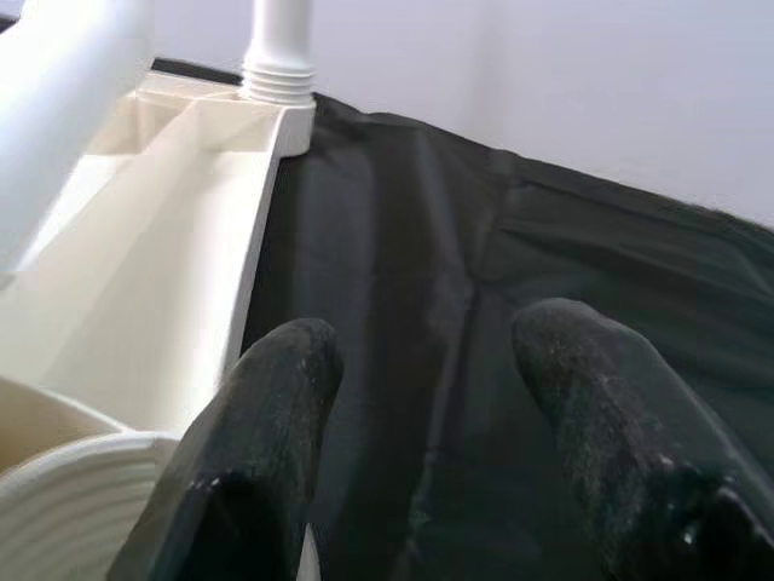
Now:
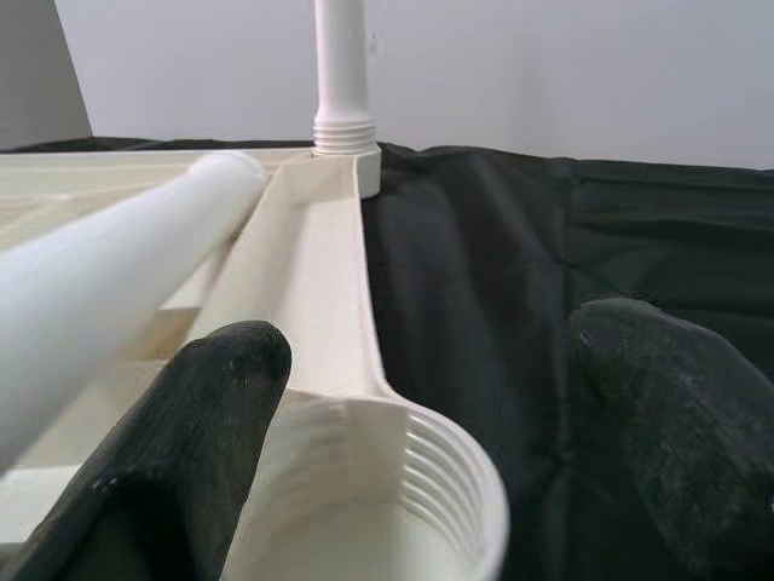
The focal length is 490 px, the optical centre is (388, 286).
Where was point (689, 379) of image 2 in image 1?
on the gripper
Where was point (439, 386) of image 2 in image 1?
hidden
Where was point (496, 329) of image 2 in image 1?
[385, 345]
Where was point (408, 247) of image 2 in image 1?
[318, 226]
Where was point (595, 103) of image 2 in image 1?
[552, 102]
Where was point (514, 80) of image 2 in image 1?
[477, 58]
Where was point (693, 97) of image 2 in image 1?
[644, 119]
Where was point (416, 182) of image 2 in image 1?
[350, 148]
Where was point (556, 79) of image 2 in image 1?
[519, 67]
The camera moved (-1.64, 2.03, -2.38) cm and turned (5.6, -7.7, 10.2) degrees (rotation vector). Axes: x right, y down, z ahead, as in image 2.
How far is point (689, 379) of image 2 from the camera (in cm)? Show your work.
Match in image 1: it moves with the camera, so can't triangulate
Depth ≈ 6.5 cm
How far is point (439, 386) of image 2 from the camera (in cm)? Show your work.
Match in image 1: hidden, so can't triangulate
Depth ≈ 17.6 cm
